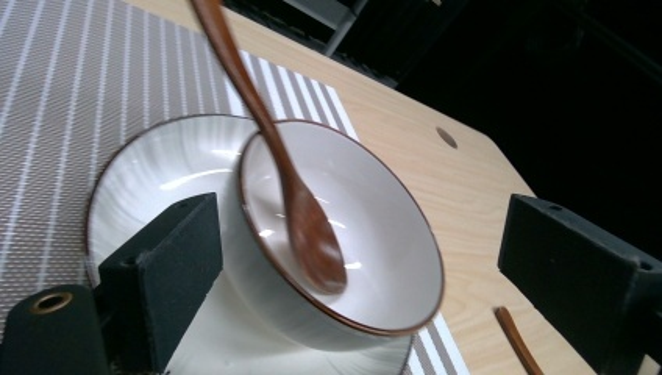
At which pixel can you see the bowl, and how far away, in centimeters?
(383, 235), 20.5 centimeters

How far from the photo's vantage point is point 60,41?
0.719 feet

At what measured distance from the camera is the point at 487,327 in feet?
0.981

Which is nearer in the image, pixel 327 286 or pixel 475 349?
pixel 327 286

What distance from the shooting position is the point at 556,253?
0.255 feet

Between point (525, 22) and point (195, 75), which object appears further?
point (525, 22)

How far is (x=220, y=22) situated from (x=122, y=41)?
179mm

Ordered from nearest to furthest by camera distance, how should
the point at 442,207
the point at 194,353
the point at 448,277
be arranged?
1. the point at 194,353
2. the point at 448,277
3. the point at 442,207

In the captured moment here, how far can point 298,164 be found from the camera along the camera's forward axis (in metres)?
0.188

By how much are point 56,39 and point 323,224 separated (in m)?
0.211

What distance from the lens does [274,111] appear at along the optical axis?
1.029 feet

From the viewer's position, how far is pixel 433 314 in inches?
5.79

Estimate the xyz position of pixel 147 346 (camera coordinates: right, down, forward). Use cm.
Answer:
(-3.4, 2.9, 6.2)

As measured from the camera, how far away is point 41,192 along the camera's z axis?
0.157 m

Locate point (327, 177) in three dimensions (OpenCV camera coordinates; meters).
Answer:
(-0.002, -0.006, 0.201)

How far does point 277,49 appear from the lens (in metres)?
0.403

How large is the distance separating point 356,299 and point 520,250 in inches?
4.51

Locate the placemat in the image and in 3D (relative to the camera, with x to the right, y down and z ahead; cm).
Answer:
[47, 94], at (-16.0, -5.3, 19.0)

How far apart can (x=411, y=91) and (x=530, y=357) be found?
156.2 cm
